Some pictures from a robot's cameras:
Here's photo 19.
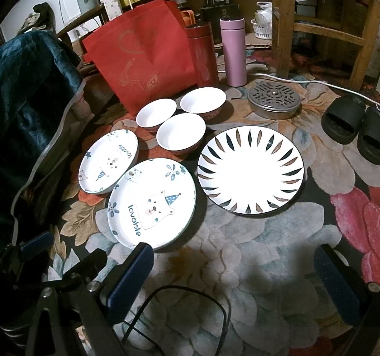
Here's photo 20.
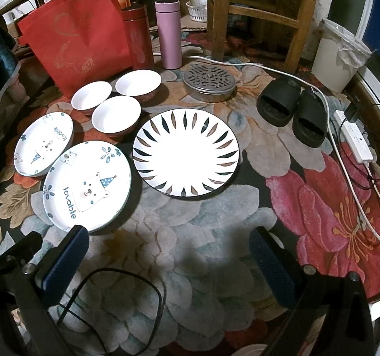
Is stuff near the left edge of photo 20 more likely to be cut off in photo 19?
No

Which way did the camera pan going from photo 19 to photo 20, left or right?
Right

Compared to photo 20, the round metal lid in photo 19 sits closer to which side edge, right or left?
Right

